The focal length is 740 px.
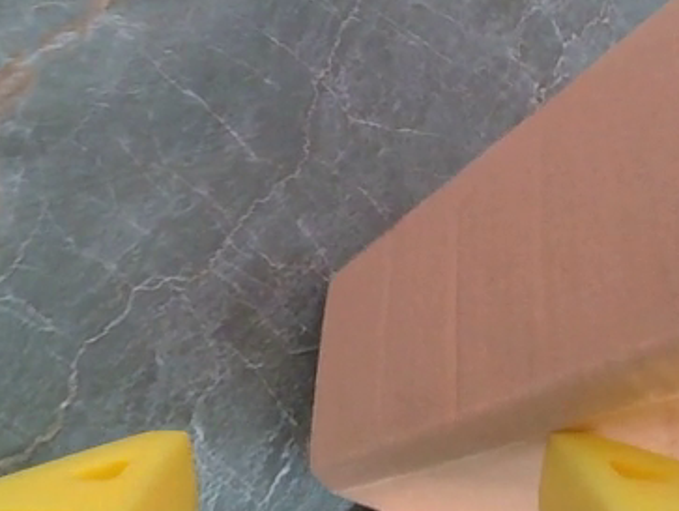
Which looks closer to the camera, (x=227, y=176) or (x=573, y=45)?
(x=227, y=176)

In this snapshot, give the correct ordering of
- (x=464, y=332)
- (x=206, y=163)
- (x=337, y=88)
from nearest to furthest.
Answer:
1. (x=464, y=332)
2. (x=206, y=163)
3. (x=337, y=88)

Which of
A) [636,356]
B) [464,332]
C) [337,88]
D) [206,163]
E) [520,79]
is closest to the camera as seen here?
[636,356]

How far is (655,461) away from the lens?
0.267 ft

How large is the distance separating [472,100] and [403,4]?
0.109 feet

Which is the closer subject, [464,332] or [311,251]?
[464,332]

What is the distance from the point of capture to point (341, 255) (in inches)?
6.70

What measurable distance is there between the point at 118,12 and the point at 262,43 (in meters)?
0.034

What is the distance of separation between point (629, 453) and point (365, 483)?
52 mm

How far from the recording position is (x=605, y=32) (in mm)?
252

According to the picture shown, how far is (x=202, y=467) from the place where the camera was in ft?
0.468

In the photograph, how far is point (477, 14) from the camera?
0.712ft

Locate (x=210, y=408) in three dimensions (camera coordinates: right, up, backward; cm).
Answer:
(-2.5, -2.9, -14.6)

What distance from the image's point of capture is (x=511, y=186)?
0.108 metres

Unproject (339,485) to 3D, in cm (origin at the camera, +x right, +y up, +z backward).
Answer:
(0.0, -3.9, -13.1)

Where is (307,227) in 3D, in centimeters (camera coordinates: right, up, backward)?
(-0.7, 0.7, -16.7)

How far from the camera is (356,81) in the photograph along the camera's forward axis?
185mm

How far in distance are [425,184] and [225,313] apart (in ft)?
0.216

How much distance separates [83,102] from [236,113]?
3.3 cm

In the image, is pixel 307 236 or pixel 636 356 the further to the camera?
pixel 307 236

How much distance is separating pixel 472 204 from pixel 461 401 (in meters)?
0.032

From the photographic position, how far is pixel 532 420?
0.091 metres

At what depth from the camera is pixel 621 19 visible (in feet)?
0.853
